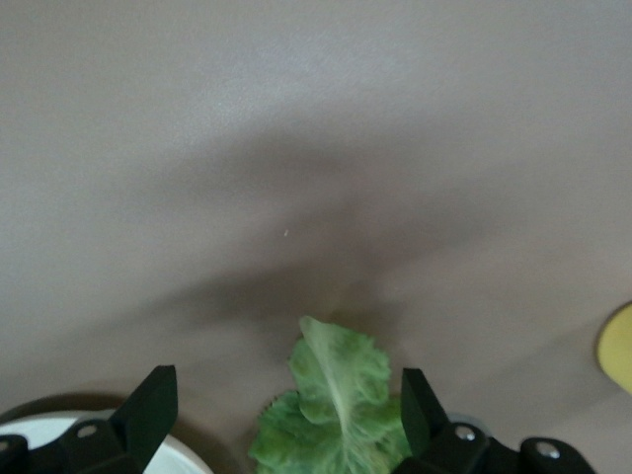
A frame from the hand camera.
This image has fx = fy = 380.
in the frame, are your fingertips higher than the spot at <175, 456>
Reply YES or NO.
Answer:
YES
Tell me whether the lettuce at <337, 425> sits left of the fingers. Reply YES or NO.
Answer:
NO
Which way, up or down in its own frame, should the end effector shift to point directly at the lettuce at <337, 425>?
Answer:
down
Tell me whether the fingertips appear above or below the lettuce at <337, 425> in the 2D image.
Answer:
above
